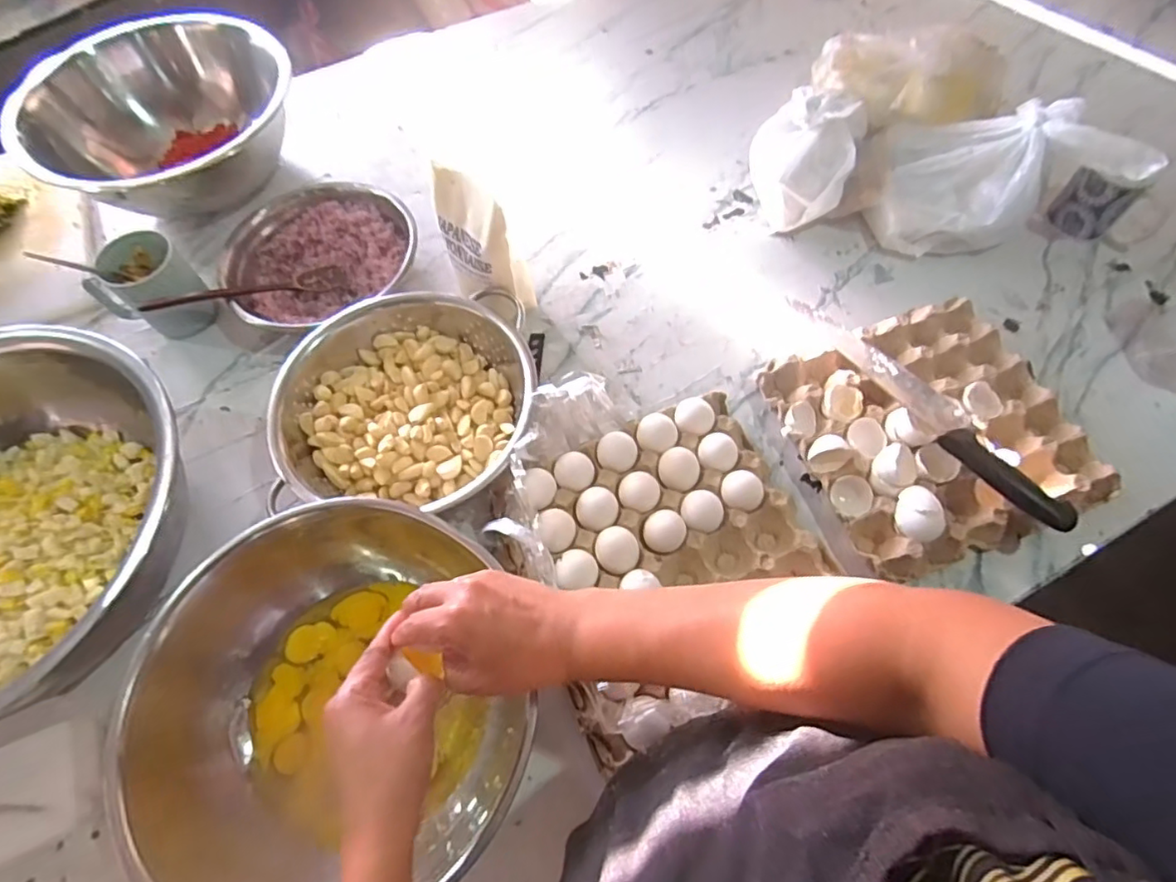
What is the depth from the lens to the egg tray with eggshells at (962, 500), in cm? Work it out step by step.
Opposite edges: (883, 319), (1006, 552)
Actual size across the view ≈ 28.2 cm
Size in the image = √((1006 - 883)² + (552 - 319)²) = 263 px
Focal length ≈ 590 px
Distance = focal length · actual size / size in the image = 590 · 28.2 / 263 = 63.3 cm
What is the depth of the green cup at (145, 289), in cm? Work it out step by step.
Opposite edges: (103, 246), (206, 329)
Actual size across the view ≈ 16.0 cm
Size in the image = √((206 - 103)² + (329 - 246)²) = 132 px
Distance = focal length · actual size / size in the image = 590 · 16.0 / 132 = 71.5 cm
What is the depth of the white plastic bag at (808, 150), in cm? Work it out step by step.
Opposite edges: (806, 85), (806, 226)
Actual size across the view ≈ 18.9 cm
Size in the image = 226 - 85 = 141 px
Distance = focal length · actual size / size in the image = 590 · 18.9 / 141 = 79.1 cm
